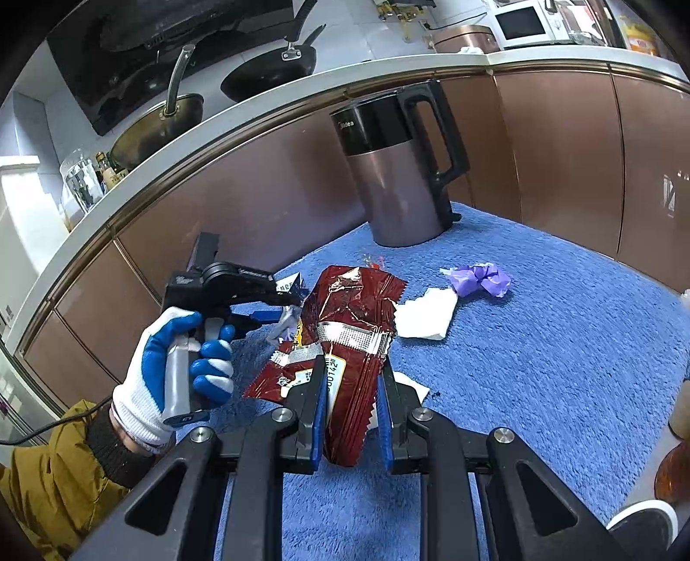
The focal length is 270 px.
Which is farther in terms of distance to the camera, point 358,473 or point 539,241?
point 539,241

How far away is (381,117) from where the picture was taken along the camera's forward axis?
1.050 feet

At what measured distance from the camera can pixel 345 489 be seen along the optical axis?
161 mm

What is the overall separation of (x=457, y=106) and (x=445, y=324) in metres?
0.70

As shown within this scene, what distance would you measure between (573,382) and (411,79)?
70.7 cm

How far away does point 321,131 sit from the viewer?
0.49 meters

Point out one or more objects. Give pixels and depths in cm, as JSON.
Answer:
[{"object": "purple wrapper", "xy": [478, 279], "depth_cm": 26.0}, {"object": "white tissue", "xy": [426, 314], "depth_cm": 26.6}, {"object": "red foil snack bag", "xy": [350, 329], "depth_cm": 13.0}, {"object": "towel", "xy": [541, 368], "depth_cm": 17.2}]

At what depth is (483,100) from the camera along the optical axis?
63.7 cm

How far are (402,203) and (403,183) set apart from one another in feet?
0.11

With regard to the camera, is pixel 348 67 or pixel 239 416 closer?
pixel 239 416

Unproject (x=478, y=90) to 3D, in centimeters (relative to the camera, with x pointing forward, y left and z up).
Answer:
(61.7, -41.9, 61.7)

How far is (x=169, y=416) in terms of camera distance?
0.524 feet

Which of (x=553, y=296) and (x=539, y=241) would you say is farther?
(x=539, y=241)

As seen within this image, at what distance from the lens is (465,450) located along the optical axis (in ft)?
0.20

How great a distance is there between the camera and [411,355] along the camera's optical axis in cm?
24.8

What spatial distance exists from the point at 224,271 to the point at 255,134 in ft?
1.12

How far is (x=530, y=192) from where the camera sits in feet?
2.59

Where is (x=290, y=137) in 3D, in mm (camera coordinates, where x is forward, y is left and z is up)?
(472, 108, 286)
